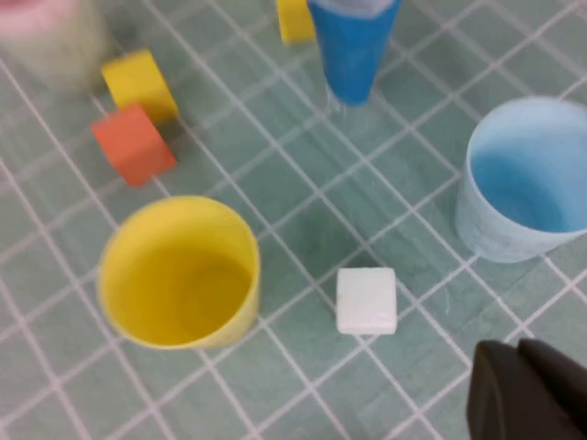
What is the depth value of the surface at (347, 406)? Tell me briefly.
From the viewpoint of this photo, the surface at (347, 406) is 324 mm away.
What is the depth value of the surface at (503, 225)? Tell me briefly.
From the viewpoint of this photo, the surface at (503, 225) is 280 mm away.
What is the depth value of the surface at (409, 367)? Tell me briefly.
From the viewpoint of this photo, the surface at (409, 367) is 330 mm away.
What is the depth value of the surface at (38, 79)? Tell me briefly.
From the viewpoint of this photo, the surface at (38, 79) is 406 mm away.
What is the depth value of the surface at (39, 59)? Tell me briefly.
From the viewpoint of this photo, the surface at (39, 59) is 368 mm away.
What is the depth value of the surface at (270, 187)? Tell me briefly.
From the viewpoint of this photo, the surface at (270, 187) is 381 mm away.
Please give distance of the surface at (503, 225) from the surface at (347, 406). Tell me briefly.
Straight-line distance, the surface at (503, 225) to the surface at (347, 406): 136 mm.
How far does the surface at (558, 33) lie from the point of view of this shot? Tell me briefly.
In this image, the depth of the surface at (558, 33) is roughly 415 mm.
